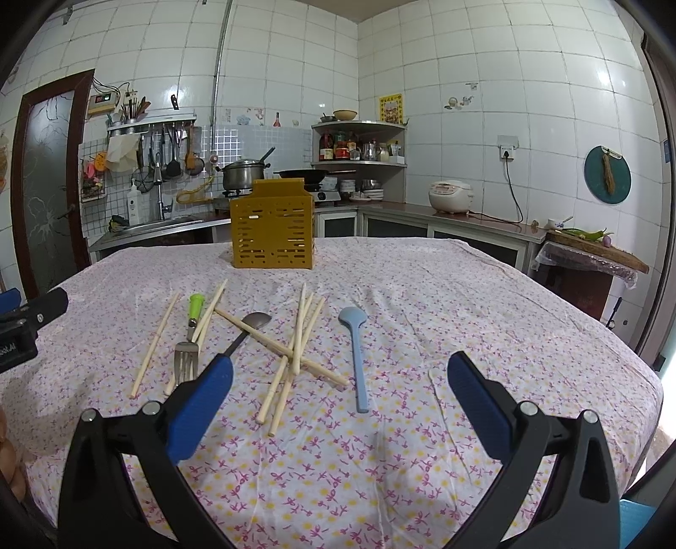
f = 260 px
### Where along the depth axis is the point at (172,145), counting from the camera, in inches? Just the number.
46.3

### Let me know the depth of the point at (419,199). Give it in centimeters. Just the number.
187.5

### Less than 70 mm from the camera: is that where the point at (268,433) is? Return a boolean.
False

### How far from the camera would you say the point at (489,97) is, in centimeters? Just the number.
120.8

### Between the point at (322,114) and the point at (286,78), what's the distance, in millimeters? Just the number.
456

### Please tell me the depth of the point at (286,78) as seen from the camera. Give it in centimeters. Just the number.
155.6

